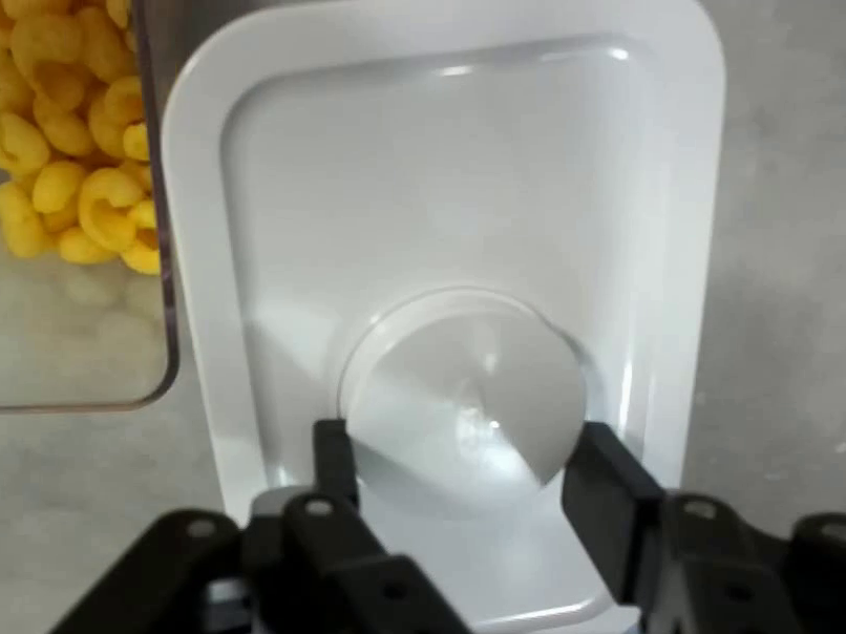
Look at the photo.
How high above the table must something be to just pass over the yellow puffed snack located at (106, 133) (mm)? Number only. 36
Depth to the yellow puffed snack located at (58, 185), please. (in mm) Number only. 345
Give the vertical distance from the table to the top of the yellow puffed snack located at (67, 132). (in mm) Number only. 32
